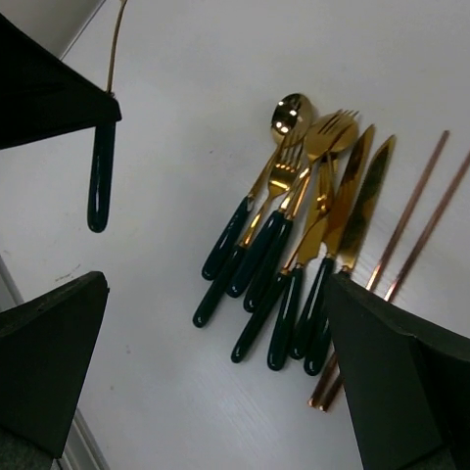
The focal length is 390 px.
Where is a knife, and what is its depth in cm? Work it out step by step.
Pixel: (345, 196)
Endpoints: (296, 359), (364, 132)
Size in pixels = √((364 - 296)² + (359 - 132)²) = 237 px
True size ≈ 19.0 cm
Depth = focal length × true size / size in pixels = 390 × 19.0 / 237 = 31.3 cm
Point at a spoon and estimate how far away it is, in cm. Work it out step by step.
Pixel: (293, 115)
Endpoints: (211, 279), (303, 95)
Size in pixels = √((303 - 211)² + (279 - 95)²) = 206 px
True size ≈ 17.9 cm
Depth = focal length × true size / size in pixels = 390 × 17.9 / 206 = 33.9 cm
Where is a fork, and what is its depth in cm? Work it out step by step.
Pixel: (284, 171)
Endpoints: (207, 322), (296, 145)
Size in pixels = √((296 - 207)² + (322 - 145)²) = 198 px
True size ≈ 17.3 cm
Depth = focal length × true size / size in pixels = 390 × 17.3 / 198 = 34.1 cm
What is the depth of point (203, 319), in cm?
33.4
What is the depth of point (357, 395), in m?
0.113
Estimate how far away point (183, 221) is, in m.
0.378
